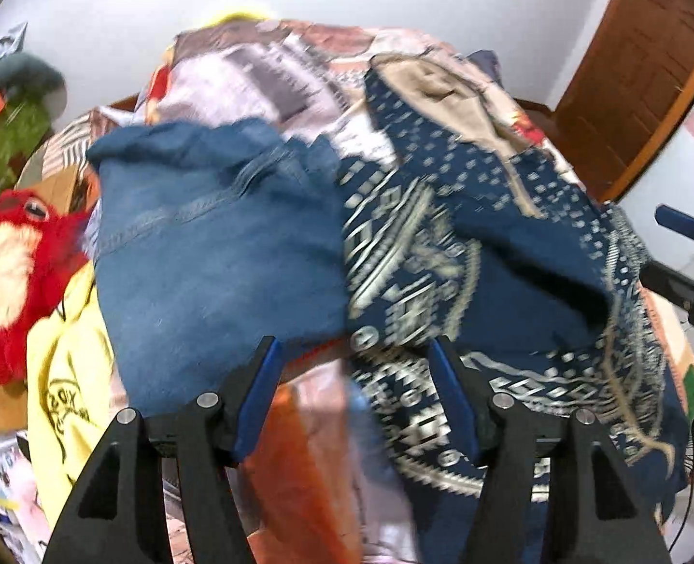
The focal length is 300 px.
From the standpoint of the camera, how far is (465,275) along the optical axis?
0.212m

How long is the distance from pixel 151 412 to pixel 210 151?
20.9 centimetres

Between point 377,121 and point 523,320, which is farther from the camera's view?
point 377,121

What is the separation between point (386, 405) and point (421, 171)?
225 mm

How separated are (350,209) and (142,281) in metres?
0.158

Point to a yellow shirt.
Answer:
(71, 381)

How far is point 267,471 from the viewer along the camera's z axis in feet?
0.628

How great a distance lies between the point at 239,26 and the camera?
1.171 ft

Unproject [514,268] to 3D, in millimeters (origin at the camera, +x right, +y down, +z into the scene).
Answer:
(141, -10, 222)

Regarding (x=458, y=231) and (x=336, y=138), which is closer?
(x=458, y=231)

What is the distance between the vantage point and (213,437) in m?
0.064

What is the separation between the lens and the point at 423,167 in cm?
28.8

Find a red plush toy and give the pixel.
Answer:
(13, 265)

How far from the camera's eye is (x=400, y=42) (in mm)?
483

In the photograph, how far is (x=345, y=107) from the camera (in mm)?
412

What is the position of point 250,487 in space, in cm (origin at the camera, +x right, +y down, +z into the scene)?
(-7.5, 16.0, 18.0)

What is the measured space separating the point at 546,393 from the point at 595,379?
5.7cm

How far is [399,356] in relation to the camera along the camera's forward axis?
21.0cm
